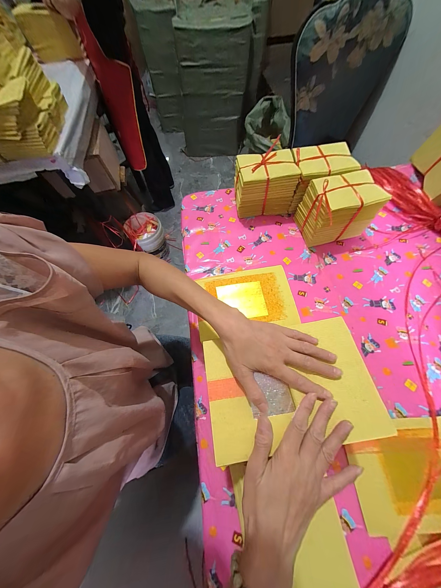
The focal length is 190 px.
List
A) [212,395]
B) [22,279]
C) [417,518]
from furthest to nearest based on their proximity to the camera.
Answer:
[417,518] > [212,395] > [22,279]

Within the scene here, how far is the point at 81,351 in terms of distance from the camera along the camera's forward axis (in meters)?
0.232

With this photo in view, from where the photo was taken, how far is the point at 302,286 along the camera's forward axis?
0.513 metres

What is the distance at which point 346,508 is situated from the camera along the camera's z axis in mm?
336

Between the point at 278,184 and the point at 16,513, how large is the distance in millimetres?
675

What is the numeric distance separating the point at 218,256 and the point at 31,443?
49.6cm

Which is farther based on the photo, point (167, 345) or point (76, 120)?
point (76, 120)

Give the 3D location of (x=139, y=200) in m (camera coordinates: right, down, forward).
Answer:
(-0.638, -0.730, 1.457)

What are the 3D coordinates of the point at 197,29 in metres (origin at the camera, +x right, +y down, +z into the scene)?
(-0.157, -1.811, 1.271)

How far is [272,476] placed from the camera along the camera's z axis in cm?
20.9

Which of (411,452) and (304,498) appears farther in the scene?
(411,452)

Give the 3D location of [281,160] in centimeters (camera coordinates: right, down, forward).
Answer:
(16.8, -36.9, 51.4)

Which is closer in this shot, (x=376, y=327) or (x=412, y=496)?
(x=412, y=496)

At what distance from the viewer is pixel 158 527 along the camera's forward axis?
0.536 meters

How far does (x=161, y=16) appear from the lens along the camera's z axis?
1.440m

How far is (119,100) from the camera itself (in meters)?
1.082

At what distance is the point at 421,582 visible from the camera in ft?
0.944

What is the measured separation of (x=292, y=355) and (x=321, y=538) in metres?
0.317

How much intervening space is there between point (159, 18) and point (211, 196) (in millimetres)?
2028

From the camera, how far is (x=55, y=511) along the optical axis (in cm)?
16.9

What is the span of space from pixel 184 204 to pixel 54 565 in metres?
0.733

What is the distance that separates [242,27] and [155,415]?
2.217 metres

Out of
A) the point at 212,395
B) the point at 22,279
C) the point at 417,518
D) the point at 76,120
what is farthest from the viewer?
the point at 76,120
